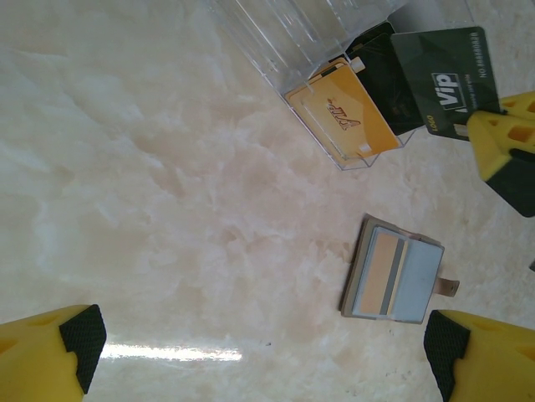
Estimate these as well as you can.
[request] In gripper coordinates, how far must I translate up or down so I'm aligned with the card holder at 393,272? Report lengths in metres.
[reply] Down: 0.155m.
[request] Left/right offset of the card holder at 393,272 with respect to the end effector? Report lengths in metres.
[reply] Right: 0.143m.
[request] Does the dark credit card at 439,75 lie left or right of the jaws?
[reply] Right.
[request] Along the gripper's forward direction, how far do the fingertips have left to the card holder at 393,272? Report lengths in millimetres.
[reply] 224mm.
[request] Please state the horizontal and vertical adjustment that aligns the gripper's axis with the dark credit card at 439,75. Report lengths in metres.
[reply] Right: 0.108m; up: 0.054m.
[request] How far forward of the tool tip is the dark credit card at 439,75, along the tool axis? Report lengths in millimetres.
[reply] 148mm.
